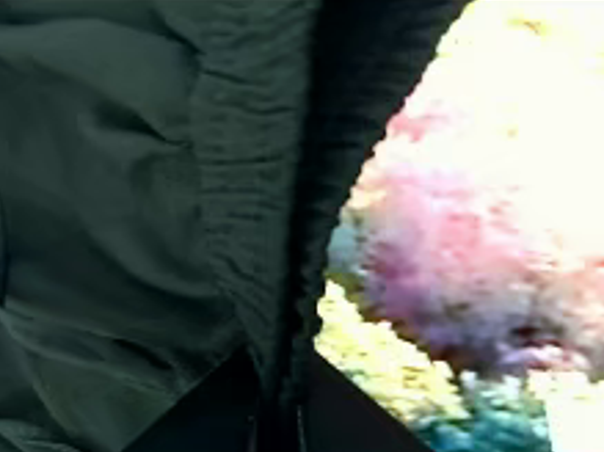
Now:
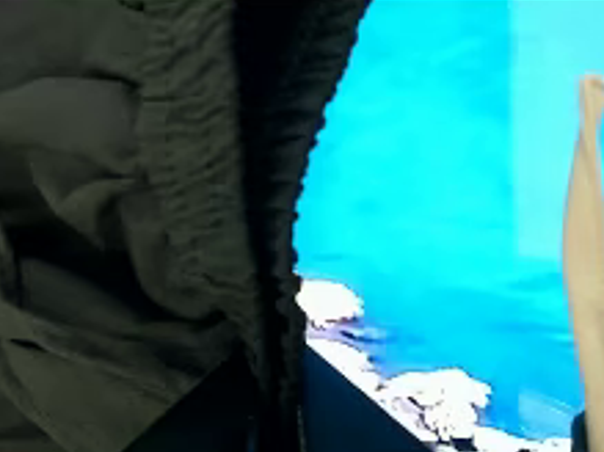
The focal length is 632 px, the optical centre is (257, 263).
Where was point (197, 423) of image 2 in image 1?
on the gripper
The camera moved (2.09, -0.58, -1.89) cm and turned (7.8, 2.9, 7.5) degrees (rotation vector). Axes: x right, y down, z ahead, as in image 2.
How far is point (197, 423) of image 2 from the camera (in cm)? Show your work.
Match in image 1: it moves with the camera, so can't triangulate
Depth by eye ≈ 11.5 cm
